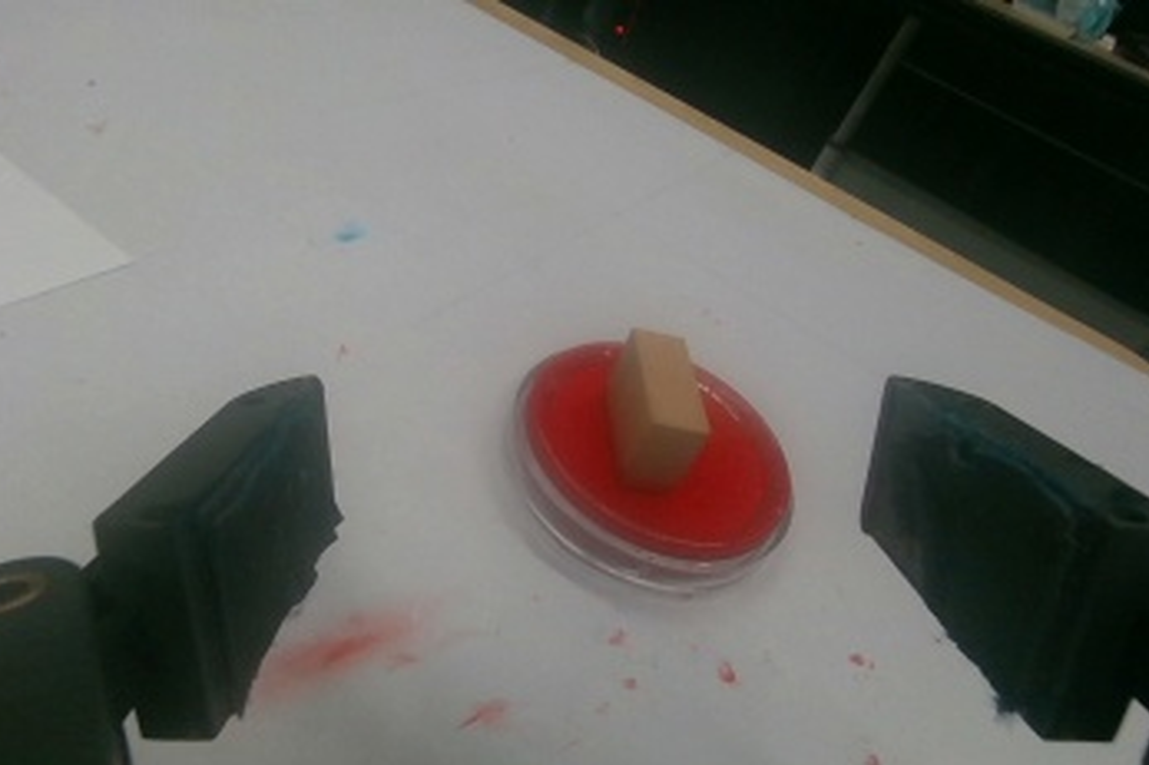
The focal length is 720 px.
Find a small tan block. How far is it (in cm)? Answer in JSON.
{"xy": [657, 408], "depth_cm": 16.6}
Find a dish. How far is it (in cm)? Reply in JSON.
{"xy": [703, 518], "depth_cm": 17.9}
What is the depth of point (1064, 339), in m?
0.370
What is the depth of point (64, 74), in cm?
26.6
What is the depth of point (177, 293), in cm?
20.1
